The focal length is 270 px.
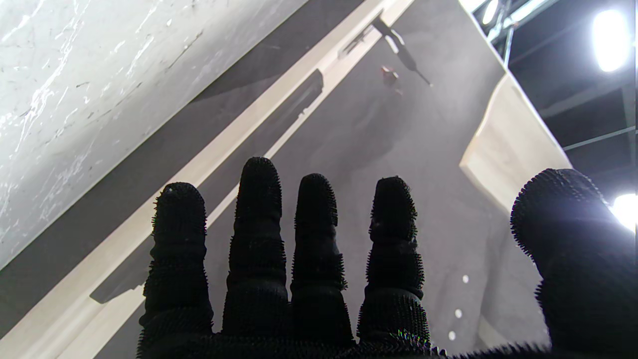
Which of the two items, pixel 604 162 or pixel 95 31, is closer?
pixel 95 31

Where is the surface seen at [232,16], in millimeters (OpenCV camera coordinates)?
(-119, -241, 393)

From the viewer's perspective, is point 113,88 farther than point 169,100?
No

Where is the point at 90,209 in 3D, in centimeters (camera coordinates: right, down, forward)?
(-32.6, 4.0, 39.3)

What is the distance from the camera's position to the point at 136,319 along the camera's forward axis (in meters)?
0.387

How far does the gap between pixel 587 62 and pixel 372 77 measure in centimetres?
323.3

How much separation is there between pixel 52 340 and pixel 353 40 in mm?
814

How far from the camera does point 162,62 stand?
333mm

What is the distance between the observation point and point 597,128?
8.514 feet

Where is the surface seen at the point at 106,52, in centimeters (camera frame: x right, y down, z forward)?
(-19.0, -11.9, 24.6)

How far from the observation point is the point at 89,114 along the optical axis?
290 millimetres

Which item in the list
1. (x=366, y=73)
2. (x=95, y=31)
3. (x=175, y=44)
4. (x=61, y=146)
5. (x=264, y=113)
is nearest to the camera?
(x=95, y=31)

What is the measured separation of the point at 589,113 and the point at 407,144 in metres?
3.148

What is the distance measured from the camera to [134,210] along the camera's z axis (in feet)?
1.375

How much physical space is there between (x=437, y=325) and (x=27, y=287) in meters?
0.764

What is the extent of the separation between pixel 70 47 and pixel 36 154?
12.4cm

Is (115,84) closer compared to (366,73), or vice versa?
(115,84)

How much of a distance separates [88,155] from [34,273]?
173mm

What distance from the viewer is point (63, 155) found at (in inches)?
11.75

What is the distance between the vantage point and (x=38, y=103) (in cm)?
22.3

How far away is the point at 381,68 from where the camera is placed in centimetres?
74.0

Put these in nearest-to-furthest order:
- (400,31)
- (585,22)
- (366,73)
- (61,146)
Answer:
(61,146), (366,73), (400,31), (585,22)

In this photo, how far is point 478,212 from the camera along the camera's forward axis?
800 mm
